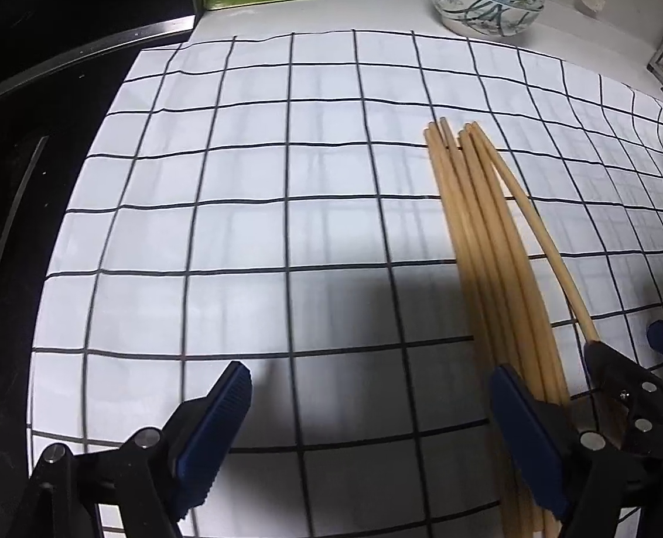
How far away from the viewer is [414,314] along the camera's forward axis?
0.157 metres

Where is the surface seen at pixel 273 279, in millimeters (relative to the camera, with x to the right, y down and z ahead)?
(-26, 5, 161)

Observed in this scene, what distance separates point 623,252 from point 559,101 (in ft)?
0.485

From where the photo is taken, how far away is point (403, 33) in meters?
0.237

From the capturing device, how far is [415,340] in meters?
0.151

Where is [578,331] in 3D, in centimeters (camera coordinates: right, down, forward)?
(12.8, 3.3, 15.3)

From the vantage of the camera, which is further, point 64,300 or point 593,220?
point 593,220

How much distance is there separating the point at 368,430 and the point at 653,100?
42.3 cm

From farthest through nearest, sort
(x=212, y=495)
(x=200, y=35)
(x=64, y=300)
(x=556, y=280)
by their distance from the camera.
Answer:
(x=200, y=35), (x=556, y=280), (x=64, y=300), (x=212, y=495)

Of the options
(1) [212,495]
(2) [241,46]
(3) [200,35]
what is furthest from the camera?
(3) [200,35]

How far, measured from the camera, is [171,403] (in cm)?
13.3

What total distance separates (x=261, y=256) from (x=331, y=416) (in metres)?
0.078

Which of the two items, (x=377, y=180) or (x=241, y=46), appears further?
(x=241, y=46)

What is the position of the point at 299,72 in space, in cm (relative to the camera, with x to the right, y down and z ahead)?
(-2.5, -13.6, 22.2)

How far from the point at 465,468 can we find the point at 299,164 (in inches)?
6.76

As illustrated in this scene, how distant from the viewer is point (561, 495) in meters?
0.055

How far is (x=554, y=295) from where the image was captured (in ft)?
0.533

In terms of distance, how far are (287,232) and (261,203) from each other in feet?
0.072

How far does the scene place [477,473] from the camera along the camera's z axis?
0.411 ft

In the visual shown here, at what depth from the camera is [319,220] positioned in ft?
0.577

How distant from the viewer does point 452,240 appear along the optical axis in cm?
17.4

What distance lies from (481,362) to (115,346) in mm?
165
